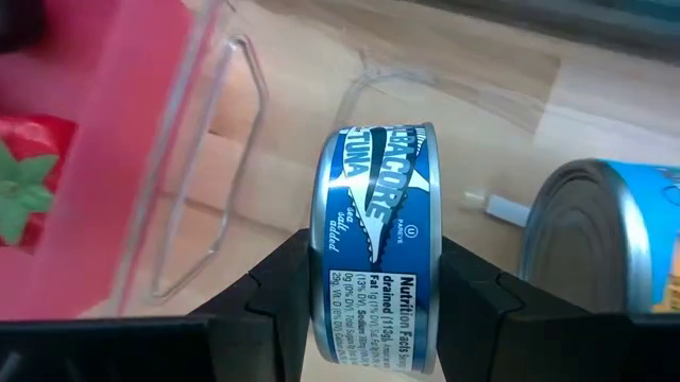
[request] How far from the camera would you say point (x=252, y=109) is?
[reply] About 19.1 cm from the camera.
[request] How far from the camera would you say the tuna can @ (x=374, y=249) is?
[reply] About 8.5 cm from the camera.
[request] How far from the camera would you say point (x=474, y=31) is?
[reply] About 16.8 cm from the camera.
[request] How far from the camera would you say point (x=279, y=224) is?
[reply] About 18.7 cm from the camera.
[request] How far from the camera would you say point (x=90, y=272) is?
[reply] About 16.8 cm from the camera.
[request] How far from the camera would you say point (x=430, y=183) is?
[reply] About 8.8 cm from the camera.
